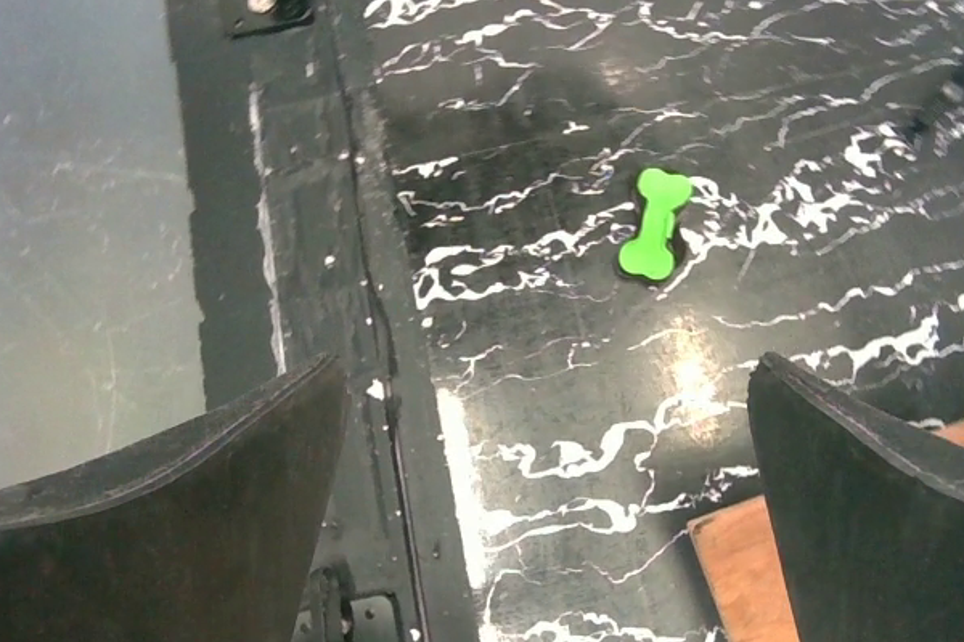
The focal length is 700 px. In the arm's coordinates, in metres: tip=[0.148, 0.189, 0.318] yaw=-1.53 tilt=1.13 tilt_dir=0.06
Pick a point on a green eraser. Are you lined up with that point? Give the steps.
Green eraser: pixel (665, 188)
Where the gripper would land if it went straight down: (559, 427)
Gap right in the picture ≈ 0.073 m
Gap up in the picture ≈ 0.151 m
Picture right, in the arm's axes = (cos(yaw), sin(yaw)) = (cos(-1.53), sin(-1.53)) = (0.041, -0.999)
Picture up, in the arm's axes = (-sin(yaw), cos(yaw)) = (0.999, 0.041)
Move = gap right × picture right + gap up × picture up = 0.073 × (0.041, -0.999) + 0.151 × (0.999, 0.041) = (0.154, -0.067) m
Target = tip + move = (0.148, 0.189) + (0.154, -0.067) = (0.302, 0.122) m
Distance to move = √(0.154² + (-0.067)²) = 0.168 m
Lined up (within 0.02 m)? 0.168 ≥ 0.02, so no
